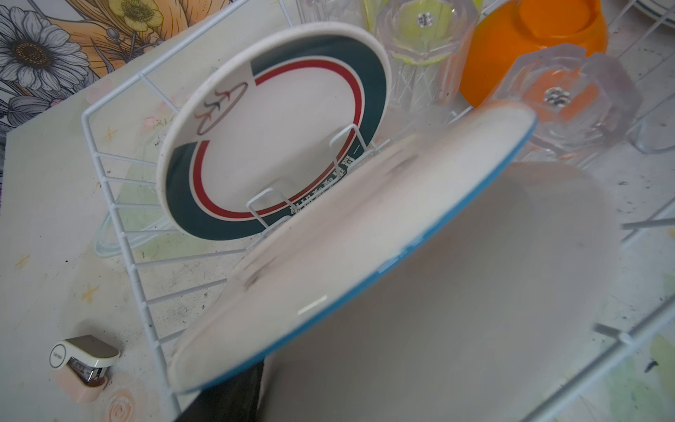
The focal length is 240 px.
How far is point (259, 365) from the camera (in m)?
0.078
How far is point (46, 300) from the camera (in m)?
0.301
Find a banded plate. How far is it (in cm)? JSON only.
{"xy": [270, 134], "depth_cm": 16.0}
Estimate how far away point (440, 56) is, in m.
0.162
